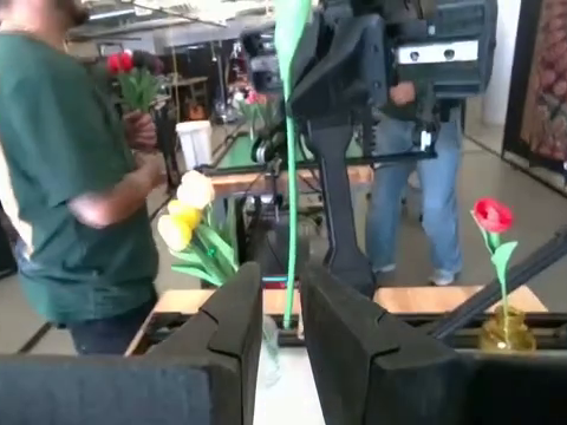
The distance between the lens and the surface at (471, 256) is 256.8 cm.
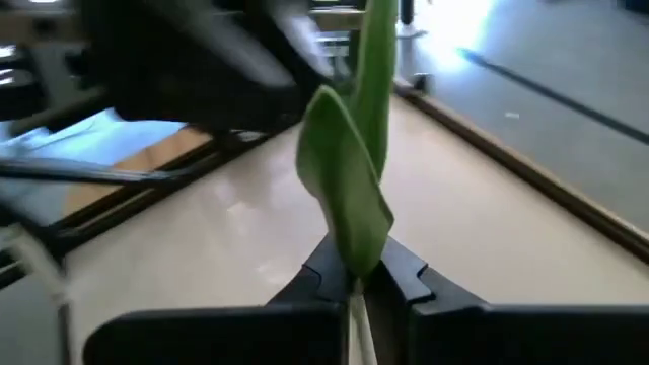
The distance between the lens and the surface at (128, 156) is 76.0 cm.
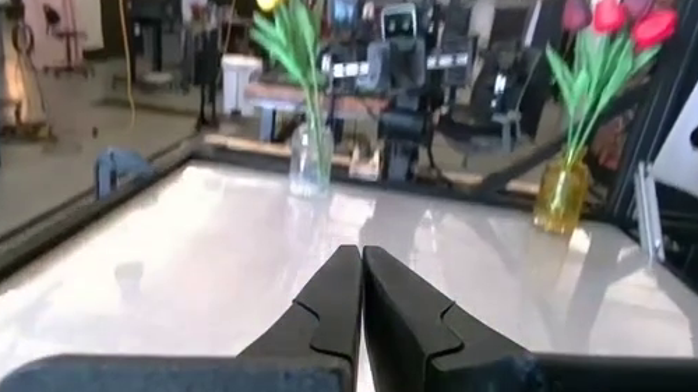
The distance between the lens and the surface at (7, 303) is 37.1 cm.
